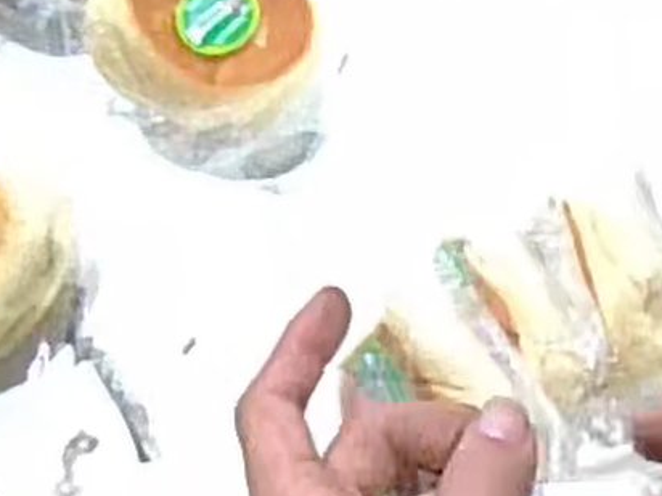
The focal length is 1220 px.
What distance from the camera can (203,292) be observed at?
20.32 inches

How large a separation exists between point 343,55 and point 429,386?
0.621ft

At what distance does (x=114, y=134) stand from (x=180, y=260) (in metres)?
0.070

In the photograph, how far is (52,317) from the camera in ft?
1.649

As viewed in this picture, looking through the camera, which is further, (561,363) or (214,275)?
(214,275)

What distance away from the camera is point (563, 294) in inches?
16.53

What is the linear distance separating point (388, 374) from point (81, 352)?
142mm

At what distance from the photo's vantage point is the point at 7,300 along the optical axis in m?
0.488

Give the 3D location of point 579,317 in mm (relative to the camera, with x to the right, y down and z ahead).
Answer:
(86, 24, 419)

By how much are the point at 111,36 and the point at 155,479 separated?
17.7cm

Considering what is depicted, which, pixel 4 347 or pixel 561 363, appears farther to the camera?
pixel 4 347

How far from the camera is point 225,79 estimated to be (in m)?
0.507

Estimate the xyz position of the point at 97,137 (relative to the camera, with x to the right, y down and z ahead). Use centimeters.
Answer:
(-10.3, -4.9, 54.9)

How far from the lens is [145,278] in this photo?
1.709 ft

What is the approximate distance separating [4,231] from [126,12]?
3.90 inches

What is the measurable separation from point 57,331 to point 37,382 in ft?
0.071

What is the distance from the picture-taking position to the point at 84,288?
521mm

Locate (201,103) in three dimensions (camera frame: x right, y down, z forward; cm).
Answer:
(-5.3, -6.0, 50.9)

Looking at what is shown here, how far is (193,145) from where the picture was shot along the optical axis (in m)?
0.522

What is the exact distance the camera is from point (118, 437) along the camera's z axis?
496 mm
